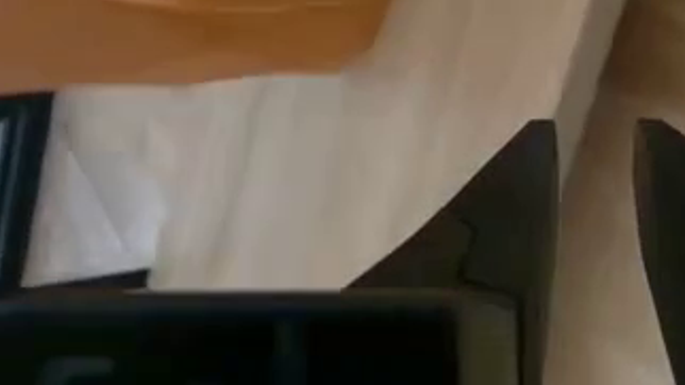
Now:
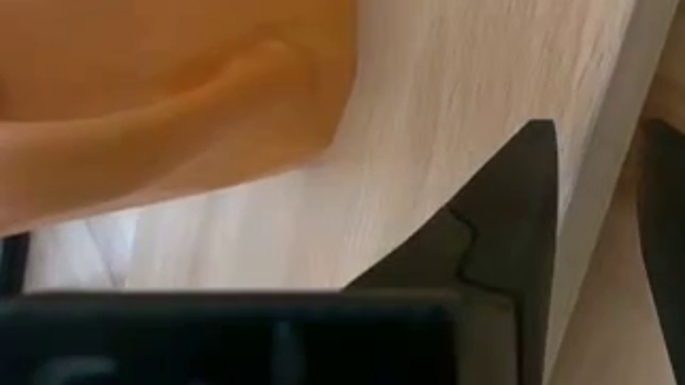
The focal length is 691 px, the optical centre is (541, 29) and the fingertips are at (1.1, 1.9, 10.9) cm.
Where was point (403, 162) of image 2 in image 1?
[432, 72]
